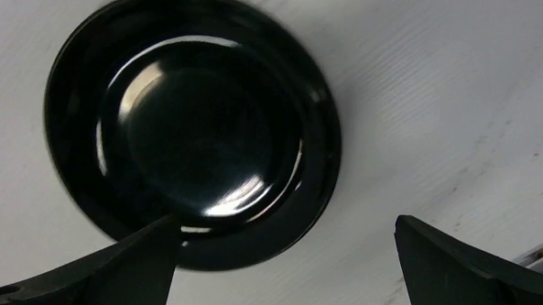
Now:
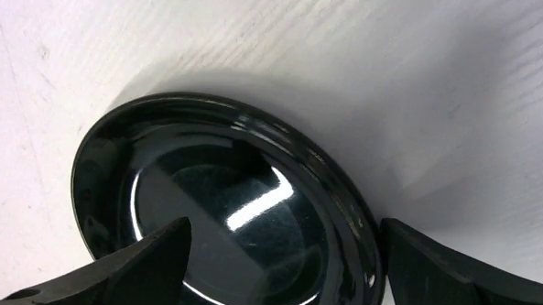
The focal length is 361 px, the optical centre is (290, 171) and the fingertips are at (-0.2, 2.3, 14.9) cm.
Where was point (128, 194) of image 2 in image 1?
[118, 90]
